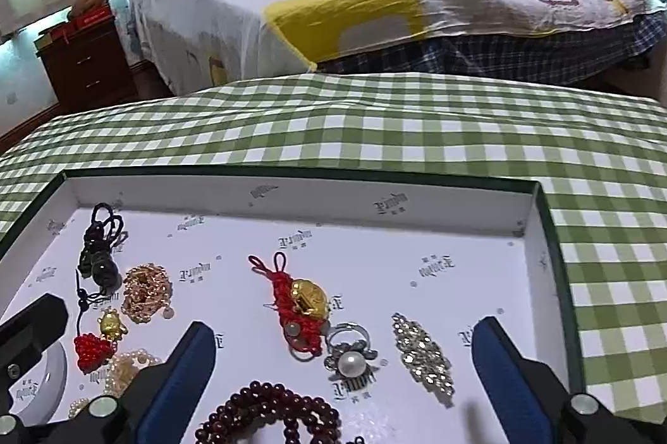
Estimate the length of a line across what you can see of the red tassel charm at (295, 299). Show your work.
True size ~ 2.2 cm
Endpoints: (276, 309), (320, 289)
Size in the image = sqrt((320 - 276)**2 + (309 - 289)**2) = 48 px
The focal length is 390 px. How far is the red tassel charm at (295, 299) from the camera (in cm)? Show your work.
Distance from the camera = focal length * true size / size in the image = 390 * 2.2 / 48 = 17.9 cm
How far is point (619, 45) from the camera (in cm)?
81.6
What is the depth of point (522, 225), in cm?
19.4
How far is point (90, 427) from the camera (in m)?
0.062
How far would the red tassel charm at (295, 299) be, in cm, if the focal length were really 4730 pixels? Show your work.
Distance from the camera = focal length * true size / size in the image = 4730 * 2.2 / 48 = 216.8 cm
